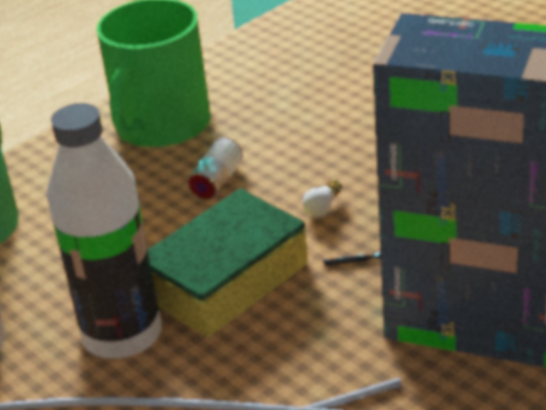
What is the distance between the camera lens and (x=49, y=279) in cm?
89.4

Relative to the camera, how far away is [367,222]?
36.09 inches

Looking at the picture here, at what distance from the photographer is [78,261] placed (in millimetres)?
775

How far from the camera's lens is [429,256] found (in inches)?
29.94

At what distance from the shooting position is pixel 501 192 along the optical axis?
714mm

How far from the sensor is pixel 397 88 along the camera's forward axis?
2.280ft

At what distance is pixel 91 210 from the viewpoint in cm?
74.9
